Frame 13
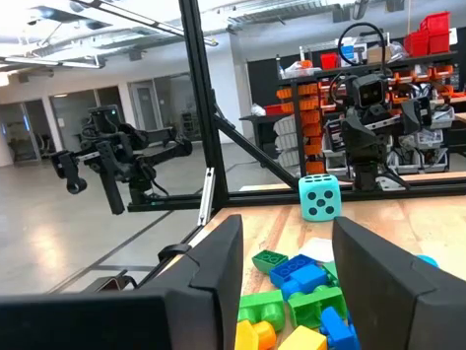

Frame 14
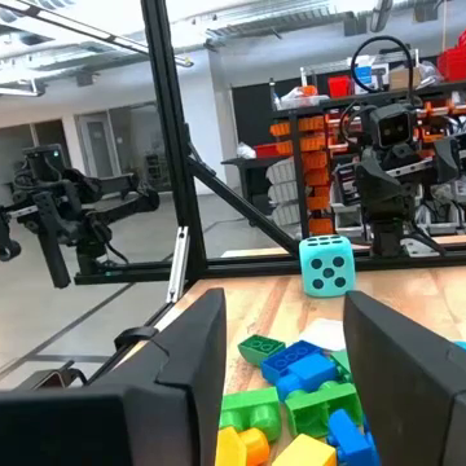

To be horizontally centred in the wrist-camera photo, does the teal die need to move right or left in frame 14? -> Left
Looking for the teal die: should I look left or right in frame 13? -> Right
